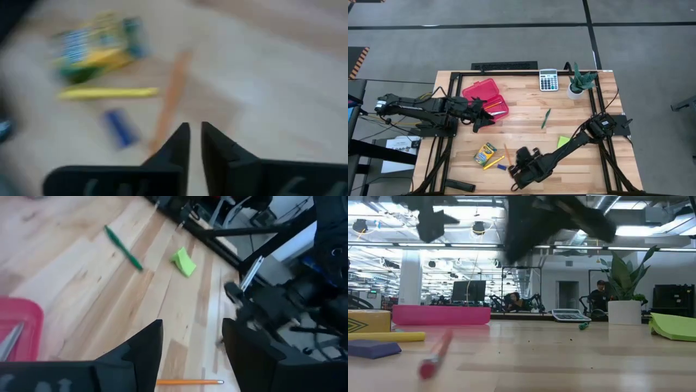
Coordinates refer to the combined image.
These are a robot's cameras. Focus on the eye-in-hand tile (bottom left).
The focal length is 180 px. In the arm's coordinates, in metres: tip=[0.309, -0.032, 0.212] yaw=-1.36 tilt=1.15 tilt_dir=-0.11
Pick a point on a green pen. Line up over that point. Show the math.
Green pen: at (122, 247)
Where the gripper would land: (93, 391)
Gap right in the picture ≈ -0.027 m, after correcting for the viewing angle (in raw pixels, the point is right of the landing spot)
Gap up in the picture ≈ 0.301 m
Picture right, in the arm's axes = (cos(yaw), sin(yaw)) = (cos(-1.36), sin(-1.36)) = (0.209, -0.978)
Picture up, in the arm's axes = (-sin(yaw), cos(yaw)) = (0.978, 0.209)
Move = gap right · picture right + gap up · picture up = -0.027 · (0.209, -0.978) + 0.301 · (0.978, 0.209) = (0.289, 0.089) m
Goal = tip + move = (0.309, -0.032) + (0.289, 0.089) = (0.598, 0.057) m
Distance to move = √(0.289² + 0.089²) = 0.302 m
Lined up to begin with (within 0.02 m)? 0.302 ≥ 0.02, so no
